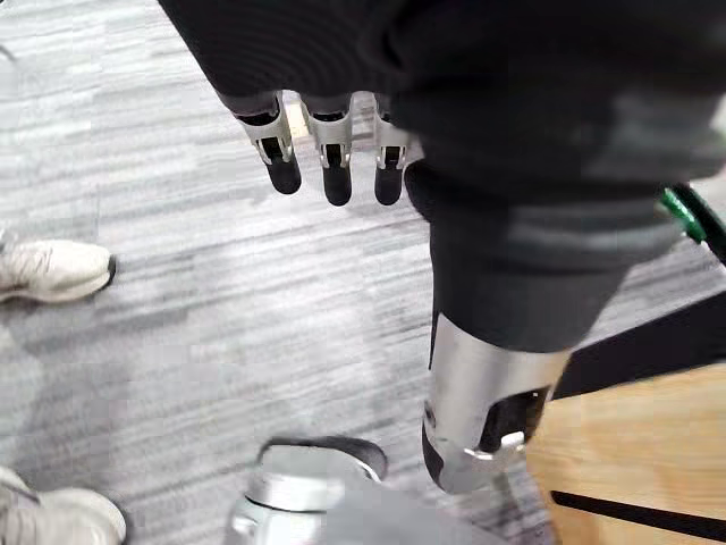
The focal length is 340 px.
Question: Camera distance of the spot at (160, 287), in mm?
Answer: Somewhere near 638 mm.

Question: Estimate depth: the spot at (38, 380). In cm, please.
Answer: Looks like 55.0 cm.

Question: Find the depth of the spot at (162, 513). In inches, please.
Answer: The camera is 19.0 in from the spot at (162, 513).

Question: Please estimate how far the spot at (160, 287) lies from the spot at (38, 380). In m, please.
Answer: Somewhere around 0.226 m.

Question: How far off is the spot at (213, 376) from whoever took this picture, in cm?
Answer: That's 56.8 cm.

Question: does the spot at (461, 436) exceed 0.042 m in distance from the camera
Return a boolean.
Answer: true

